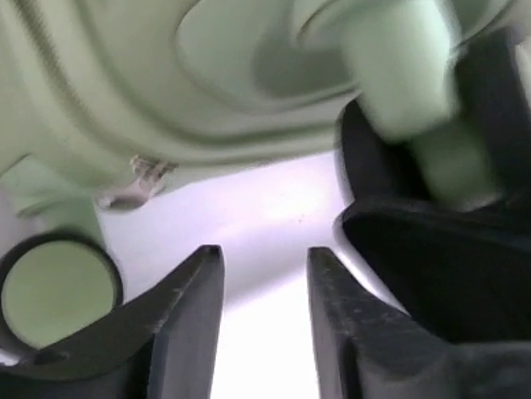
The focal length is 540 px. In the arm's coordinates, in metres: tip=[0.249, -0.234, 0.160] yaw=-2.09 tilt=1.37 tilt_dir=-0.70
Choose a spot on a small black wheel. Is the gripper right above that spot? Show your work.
Small black wheel: pixel (56, 282)
Where the gripper would land: (262, 255)
Gap right in the picture ≈ -0.009 m
Gap up in the picture ≈ 0.018 m (measured parallel to the ground, though from here the point appears below the landing spot)
Picture right, in the arm's axes = (cos(yaw), sin(yaw)) = (cos(-2.09), sin(-2.09)) = (-0.496, -0.868)
Picture up, in the arm's axes = (-sin(yaw), cos(yaw)) = (0.868, -0.496)
Move = gap right × picture right + gap up × picture up = -0.009 × (-0.496, -0.868) + 0.018 × (0.868, -0.496) = (0.020, -0.001) m
Target = tip + move = (0.249, -0.234) + (0.020, -0.001) = (0.269, -0.235) m
Distance to move = √(0.020² + (-0.001)²) = 0.02002 m
Lined up (within 0.02 m)? 0.02002 ≥ 0.02, so no
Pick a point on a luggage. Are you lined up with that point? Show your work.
Luggage: pixel (145, 18)
Where the gripper would land: (262, 255)
Gap right in the picture ≈ -0.044 m
Gap up in the picture ≈ 0.057 m
Picture right, in the arm's axes = (cos(yaw), sin(yaw)) = (cos(-2.09), sin(-2.09)) = (-0.496, -0.868)
Picture up, in the arm's axes = (-sin(yaw), cos(yaw)) = (0.868, -0.496)
Move = gap right × picture right + gap up × picture up = -0.044 × (-0.496, -0.868) + 0.057 × (0.868, -0.496) = (0.071, 0.010) m
Target = tip + move = (0.249, -0.234) + (0.071, 0.010) = (0.320, -0.224) m
Distance to move = √(0.071² + 0.010²) = 0.072 m
Lined up (within 0.02 m)? 0.072 ≥ 0.02, so no
